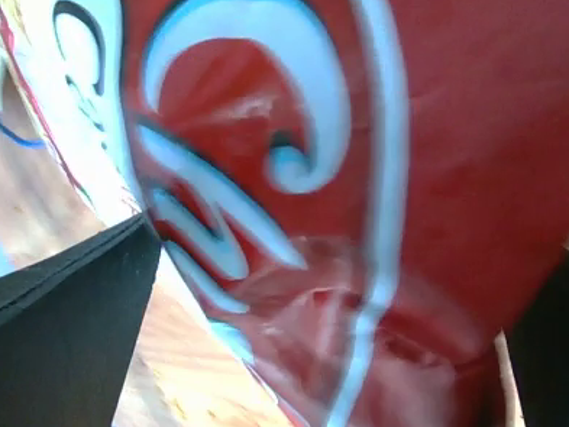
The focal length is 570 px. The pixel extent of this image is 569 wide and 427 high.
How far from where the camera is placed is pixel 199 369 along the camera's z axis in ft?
1.405

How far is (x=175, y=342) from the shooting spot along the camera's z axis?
0.440 metres

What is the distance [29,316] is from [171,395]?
17.58 inches

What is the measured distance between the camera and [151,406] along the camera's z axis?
0.587m

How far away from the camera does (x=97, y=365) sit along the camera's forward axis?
0.402 feet

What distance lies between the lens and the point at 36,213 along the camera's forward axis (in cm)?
57.7

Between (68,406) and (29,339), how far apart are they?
0.067 ft

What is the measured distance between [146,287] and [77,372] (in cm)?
3.9

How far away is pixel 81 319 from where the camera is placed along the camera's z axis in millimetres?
115

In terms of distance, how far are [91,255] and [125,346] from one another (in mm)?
29

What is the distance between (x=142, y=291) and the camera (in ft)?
0.483

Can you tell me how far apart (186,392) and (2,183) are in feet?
1.050

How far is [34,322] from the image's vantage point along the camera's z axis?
0.098 metres

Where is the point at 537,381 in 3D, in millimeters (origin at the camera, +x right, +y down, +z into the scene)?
(51, 34, 113)

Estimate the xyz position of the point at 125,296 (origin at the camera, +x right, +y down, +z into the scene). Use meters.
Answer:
(-0.036, 0.018, 0.136)

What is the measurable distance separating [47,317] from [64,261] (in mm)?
16

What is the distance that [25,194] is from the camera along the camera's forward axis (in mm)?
578

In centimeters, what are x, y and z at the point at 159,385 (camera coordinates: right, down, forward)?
(-10.9, 15.1, 53.0)
